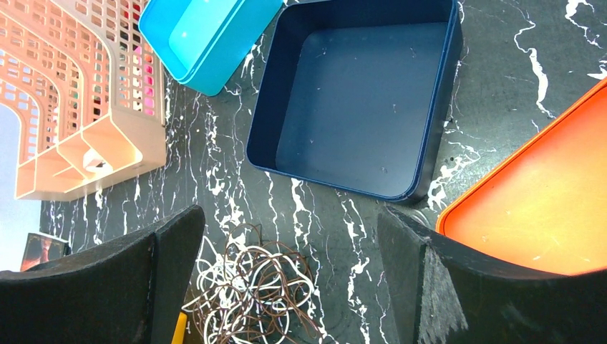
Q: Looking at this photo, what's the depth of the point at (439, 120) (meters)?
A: about 0.276m
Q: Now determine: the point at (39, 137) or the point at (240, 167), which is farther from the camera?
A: the point at (39, 137)
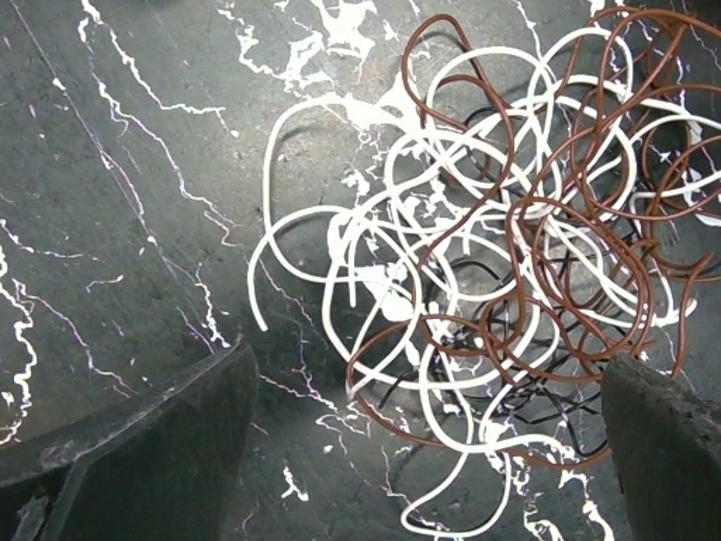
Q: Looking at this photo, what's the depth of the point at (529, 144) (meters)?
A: about 0.232m
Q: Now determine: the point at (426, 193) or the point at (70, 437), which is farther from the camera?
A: the point at (426, 193)
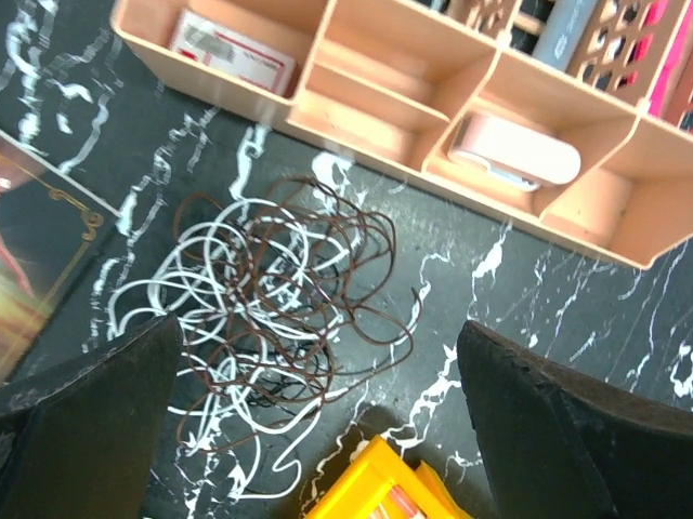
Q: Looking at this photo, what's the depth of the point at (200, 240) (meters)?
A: about 0.293m
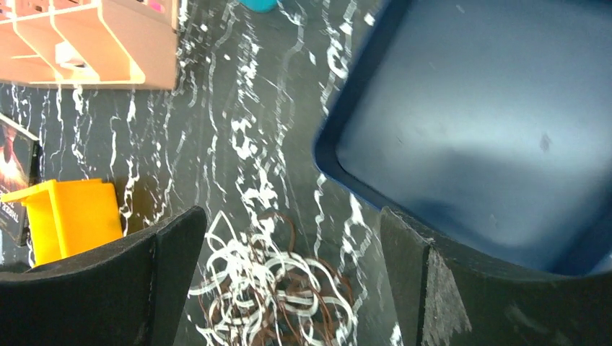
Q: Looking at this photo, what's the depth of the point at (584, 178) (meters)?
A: about 0.206m
